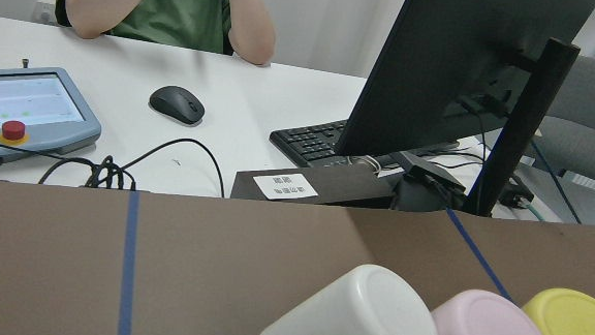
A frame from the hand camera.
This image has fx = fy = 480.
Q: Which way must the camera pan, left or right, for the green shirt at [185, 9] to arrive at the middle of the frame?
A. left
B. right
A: A
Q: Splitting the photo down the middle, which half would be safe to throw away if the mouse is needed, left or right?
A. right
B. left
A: A
